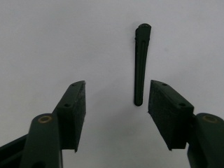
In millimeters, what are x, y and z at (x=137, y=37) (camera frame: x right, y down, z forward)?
(25, -46, 152)

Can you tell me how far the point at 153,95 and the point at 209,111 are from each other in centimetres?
9.5

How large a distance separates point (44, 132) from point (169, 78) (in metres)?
0.133

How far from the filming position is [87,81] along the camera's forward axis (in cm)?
15.4

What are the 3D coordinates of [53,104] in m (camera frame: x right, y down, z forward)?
(-0.060, 0.021, 0.153)

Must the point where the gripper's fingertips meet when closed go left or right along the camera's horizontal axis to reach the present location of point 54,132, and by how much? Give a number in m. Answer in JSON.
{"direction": "left", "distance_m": 0.025}

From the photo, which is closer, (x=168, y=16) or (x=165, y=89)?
(x=165, y=89)

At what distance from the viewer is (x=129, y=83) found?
156 mm

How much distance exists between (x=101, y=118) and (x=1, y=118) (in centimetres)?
10.5

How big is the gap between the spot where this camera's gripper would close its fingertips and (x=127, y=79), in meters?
0.046

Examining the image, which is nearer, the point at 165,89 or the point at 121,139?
the point at 165,89

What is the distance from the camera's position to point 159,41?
0.519 ft

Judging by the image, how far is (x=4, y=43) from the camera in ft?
0.499

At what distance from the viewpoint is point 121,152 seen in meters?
0.154

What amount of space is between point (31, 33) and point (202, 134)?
0.168 metres

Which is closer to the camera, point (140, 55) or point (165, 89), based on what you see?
point (165, 89)

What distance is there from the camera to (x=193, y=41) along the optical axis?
160mm

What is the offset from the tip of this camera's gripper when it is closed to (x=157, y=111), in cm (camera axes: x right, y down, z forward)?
(2.5, 0.9, -1.9)

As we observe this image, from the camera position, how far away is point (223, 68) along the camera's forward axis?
0.526 feet

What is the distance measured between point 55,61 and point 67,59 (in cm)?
1.2

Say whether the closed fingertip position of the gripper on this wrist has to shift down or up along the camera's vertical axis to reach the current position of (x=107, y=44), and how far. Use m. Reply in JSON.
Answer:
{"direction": "up", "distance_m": 0.048}

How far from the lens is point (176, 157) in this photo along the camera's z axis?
6.16 inches

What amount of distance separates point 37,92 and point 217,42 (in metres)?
0.191

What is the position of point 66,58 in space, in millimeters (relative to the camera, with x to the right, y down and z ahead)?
(-47, -26, 154)

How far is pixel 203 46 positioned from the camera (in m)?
0.160
